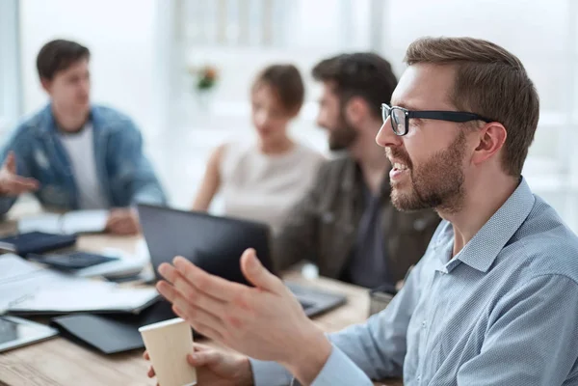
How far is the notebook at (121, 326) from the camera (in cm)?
149.2
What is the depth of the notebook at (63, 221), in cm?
245.9
